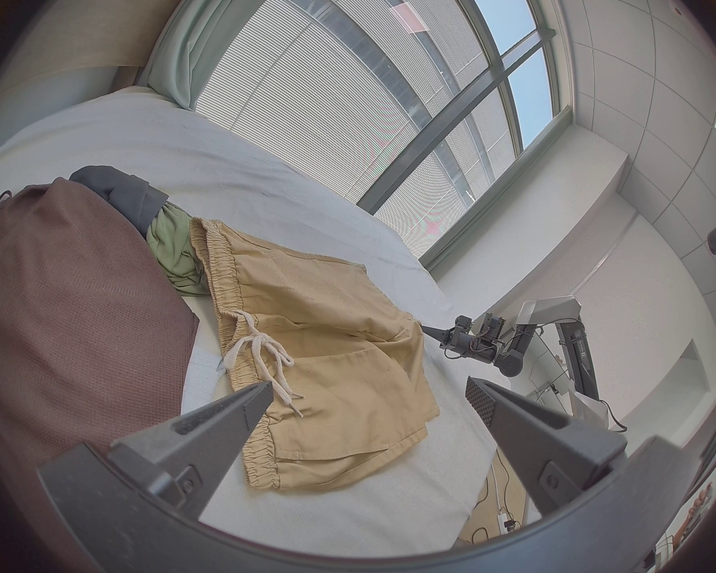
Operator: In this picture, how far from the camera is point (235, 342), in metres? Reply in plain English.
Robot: In this image, the depth of point (235, 342) is roughly 0.197 m.
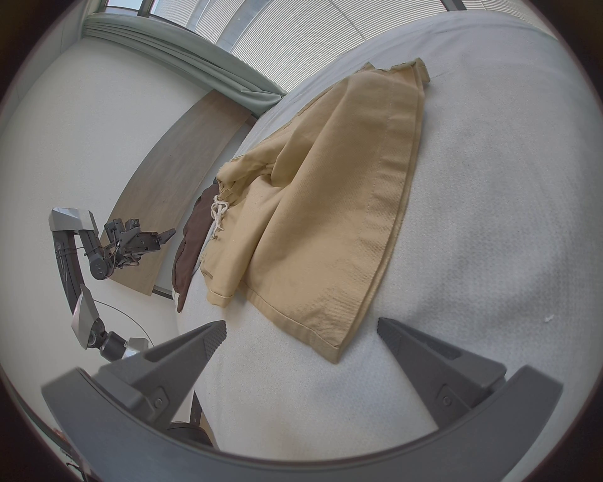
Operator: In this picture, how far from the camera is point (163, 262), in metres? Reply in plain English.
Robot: In this image, the depth of point (163, 262) is roughly 0.755 m.
